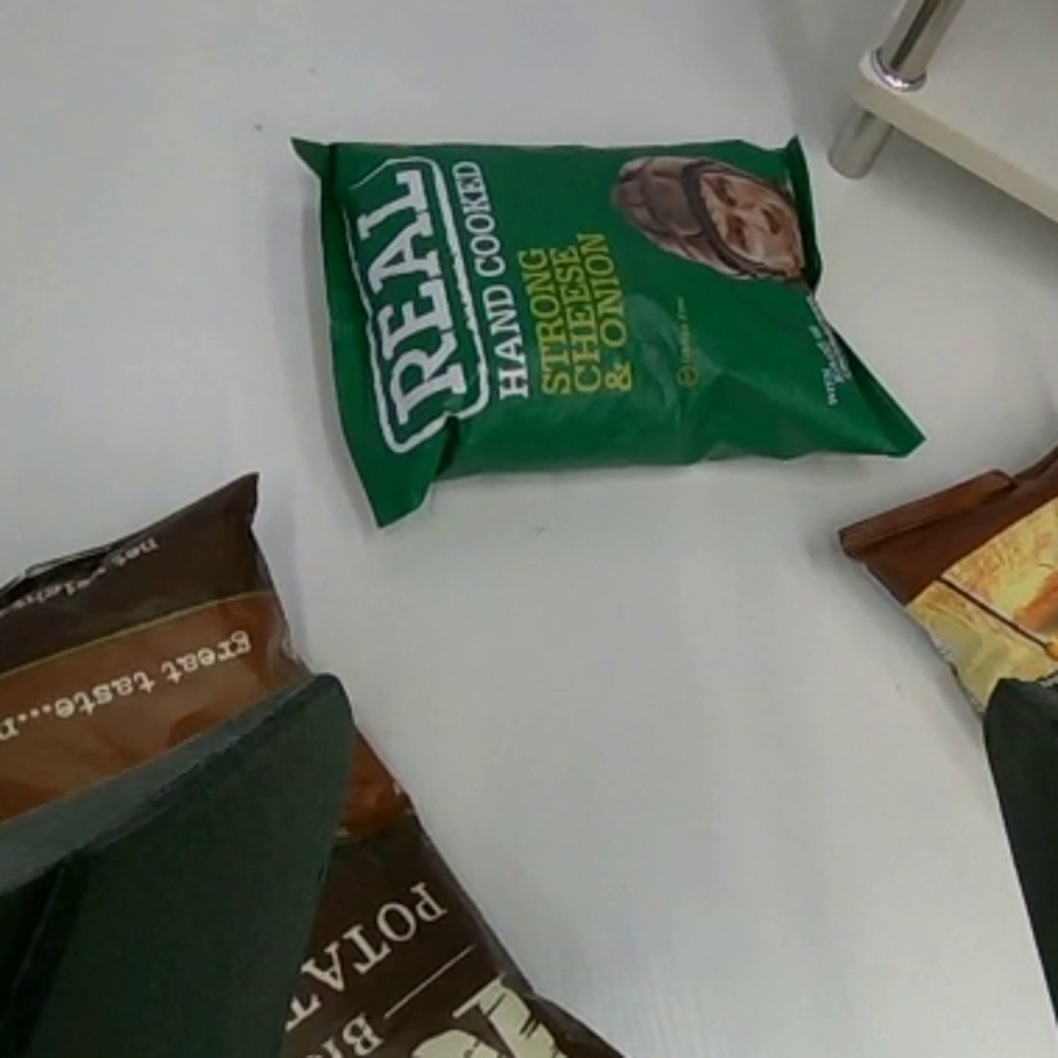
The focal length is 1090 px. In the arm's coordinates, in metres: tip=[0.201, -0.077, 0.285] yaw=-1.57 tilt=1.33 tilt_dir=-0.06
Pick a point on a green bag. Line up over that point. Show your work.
Green bag: pixel (548, 308)
Going straight down, the gripper lands at: (492, 936)
Gap right in the picture ≈ -0.003 m
Gap up in the picture ≈ 0.233 m
Picture right, in the arm's axes = (cos(yaw), sin(yaw)) = (cos(-1.57), sin(-1.57)) = (0.001, -1.000)
Picture up, in the arm's axes = (-sin(yaw), cos(yaw)) = (1.000, 0.001)
Move = gap right · picture right + gap up · picture up = -0.003 · (0.001, -1.000) + 0.233 · (1.000, 0.001) = (0.233, 0.003) m
New position = tip + move = (0.201, -0.077) + (0.233, 0.003) = (0.434, -0.074) m
Length of the move = √(0.233² + 0.003²) = 0.233 m
Lined up before moving (within 0.02 m)? 0.233 ≥ 0.02, so no
